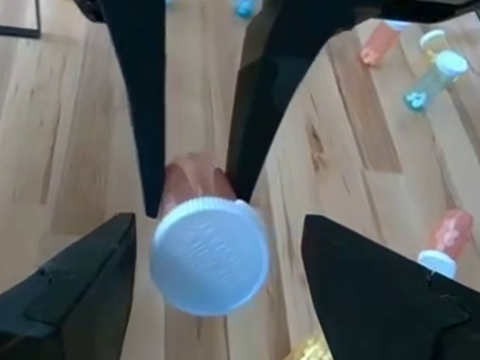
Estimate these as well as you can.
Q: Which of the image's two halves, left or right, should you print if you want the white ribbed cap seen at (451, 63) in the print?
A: right
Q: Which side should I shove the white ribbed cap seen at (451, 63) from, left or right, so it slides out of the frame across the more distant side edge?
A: right
